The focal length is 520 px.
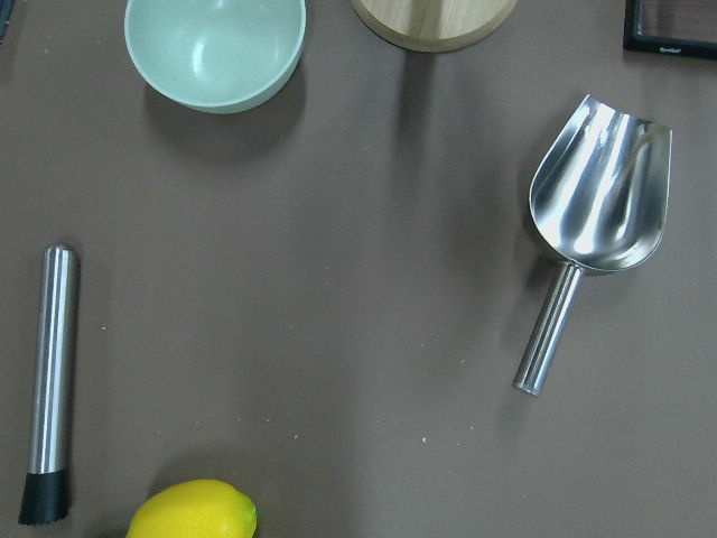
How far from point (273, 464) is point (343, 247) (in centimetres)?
17.5

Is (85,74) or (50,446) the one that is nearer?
(50,446)

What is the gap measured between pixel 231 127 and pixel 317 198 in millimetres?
95

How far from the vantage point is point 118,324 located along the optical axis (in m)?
0.41

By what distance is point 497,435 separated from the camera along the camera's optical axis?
0.39m

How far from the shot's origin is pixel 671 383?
38.8cm

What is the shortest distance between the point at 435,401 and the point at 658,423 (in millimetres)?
166

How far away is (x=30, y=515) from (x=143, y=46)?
354 millimetres

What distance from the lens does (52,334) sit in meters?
0.39

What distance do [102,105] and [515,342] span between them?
0.39m

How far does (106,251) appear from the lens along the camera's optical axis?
1.375 feet

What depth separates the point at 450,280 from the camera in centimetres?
40.4

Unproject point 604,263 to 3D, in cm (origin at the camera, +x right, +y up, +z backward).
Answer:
(17.2, 0.2, -36.4)

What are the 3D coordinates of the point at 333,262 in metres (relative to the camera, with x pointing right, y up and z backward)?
(-0.021, 0.004, -0.410)

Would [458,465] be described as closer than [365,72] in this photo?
Yes

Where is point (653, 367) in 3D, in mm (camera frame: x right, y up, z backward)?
(221, -75, -390)

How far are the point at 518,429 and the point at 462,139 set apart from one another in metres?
0.23

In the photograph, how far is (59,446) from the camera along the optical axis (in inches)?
15.26

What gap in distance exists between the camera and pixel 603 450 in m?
0.38

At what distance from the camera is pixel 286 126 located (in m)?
0.42

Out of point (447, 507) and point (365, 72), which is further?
point (365, 72)
